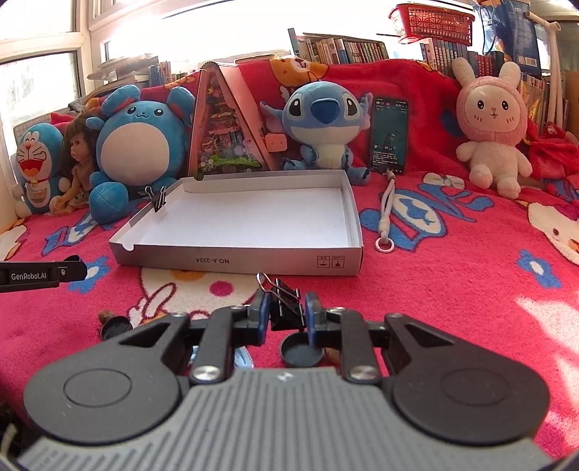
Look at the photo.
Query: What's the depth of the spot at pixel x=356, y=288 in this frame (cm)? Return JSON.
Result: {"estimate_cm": 25.5}
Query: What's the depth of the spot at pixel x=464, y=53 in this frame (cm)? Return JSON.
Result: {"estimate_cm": 44.1}
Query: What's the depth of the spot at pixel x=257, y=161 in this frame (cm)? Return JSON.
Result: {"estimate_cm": 49.3}
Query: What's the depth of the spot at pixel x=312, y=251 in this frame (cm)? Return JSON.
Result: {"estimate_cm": 25.7}
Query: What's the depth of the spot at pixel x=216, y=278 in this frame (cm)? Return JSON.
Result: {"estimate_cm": 28.1}
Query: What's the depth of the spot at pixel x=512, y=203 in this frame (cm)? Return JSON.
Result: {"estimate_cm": 35.5}
